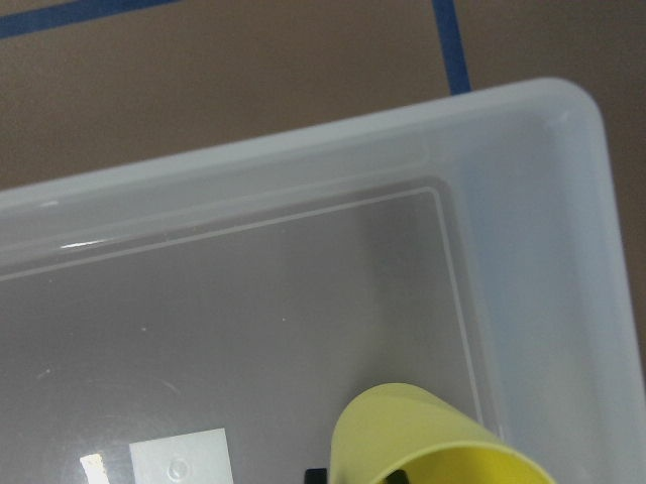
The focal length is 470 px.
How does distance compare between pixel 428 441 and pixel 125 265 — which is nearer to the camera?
pixel 428 441

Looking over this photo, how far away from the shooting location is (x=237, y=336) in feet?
0.718

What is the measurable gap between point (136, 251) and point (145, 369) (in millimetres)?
55

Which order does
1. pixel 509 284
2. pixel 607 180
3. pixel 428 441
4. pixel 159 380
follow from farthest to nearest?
pixel 159 380 > pixel 509 284 > pixel 428 441 > pixel 607 180

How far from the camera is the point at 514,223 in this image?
17.9 cm

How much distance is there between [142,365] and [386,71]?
17.8 centimetres

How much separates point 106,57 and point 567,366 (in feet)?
0.756

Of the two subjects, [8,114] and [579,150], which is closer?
[579,150]

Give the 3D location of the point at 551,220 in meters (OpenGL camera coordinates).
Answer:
(0.071, 0.008, -0.147)

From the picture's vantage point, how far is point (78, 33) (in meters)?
0.214

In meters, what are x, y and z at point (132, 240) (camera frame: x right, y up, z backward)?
(-0.088, 0.002, -0.216)

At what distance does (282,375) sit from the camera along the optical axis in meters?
0.220

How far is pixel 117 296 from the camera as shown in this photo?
216 millimetres

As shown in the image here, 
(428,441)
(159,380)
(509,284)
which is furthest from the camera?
(159,380)

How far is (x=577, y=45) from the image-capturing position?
8.78 inches

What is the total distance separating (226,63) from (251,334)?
0.126 metres

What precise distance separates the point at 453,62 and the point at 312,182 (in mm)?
88

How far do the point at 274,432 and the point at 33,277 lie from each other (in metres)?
0.132

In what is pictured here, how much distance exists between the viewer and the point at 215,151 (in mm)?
120

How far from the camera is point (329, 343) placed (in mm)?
220

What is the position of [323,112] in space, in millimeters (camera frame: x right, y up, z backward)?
(0, 62, -219)

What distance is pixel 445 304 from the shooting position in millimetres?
222

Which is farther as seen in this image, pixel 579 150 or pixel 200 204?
pixel 200 204
